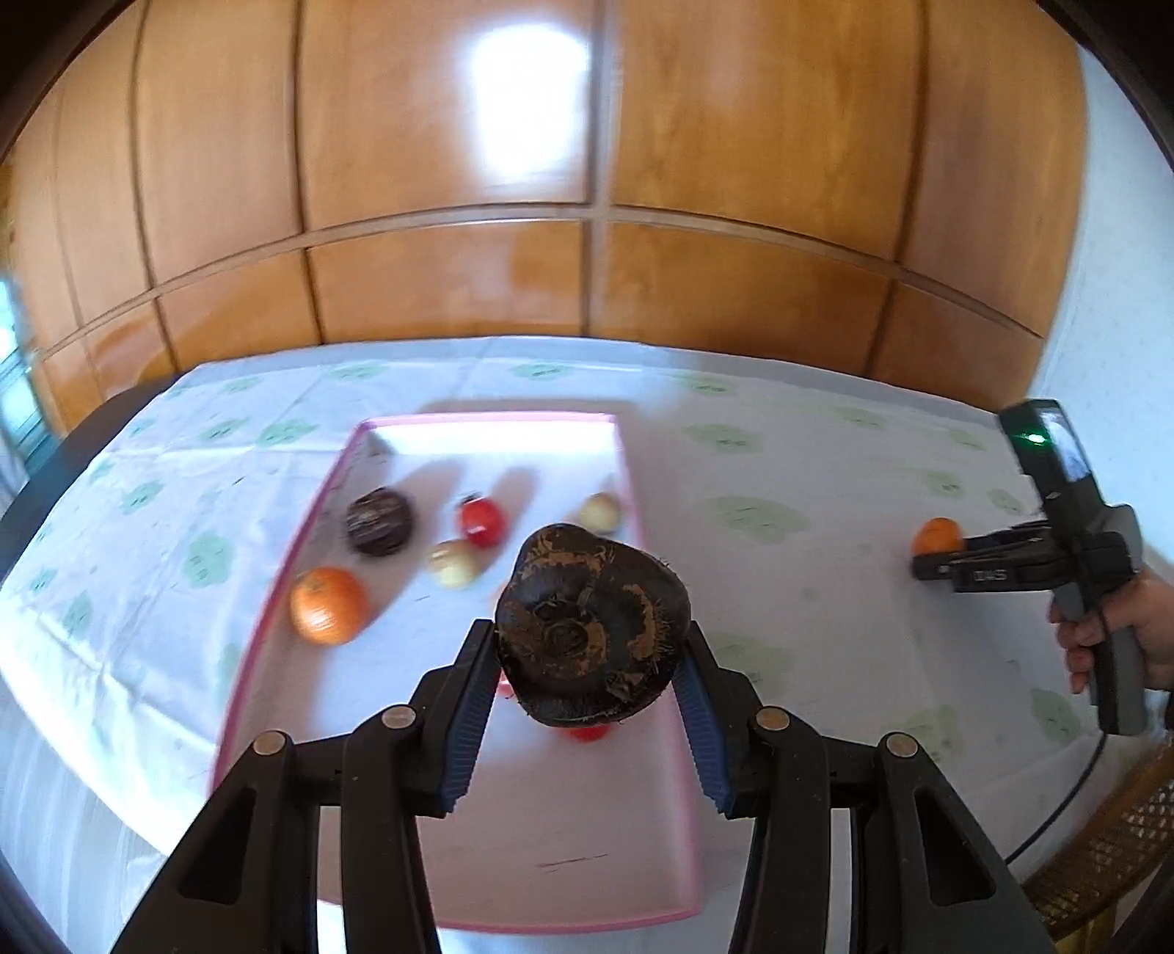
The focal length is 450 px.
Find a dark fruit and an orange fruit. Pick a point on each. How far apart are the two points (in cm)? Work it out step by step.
Dark fruit: at (593, 617), depth ≈ 10.0 cm
Orange fruit: at (328, 597), depth ≈ 18.3 cm
Difference across the image ≈ 12.2 cm
Depth difference = 18.3 − 10.0 = 8.3 cm
Straight-line distance = √(difference across the image² + depth difference²) = √(12.2² + 8.3²) = 14.8 cm
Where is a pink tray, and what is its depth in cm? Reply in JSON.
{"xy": [564, 836], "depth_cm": 14.5}
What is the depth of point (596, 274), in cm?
48.1
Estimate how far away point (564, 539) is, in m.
0.104
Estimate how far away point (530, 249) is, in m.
0.460
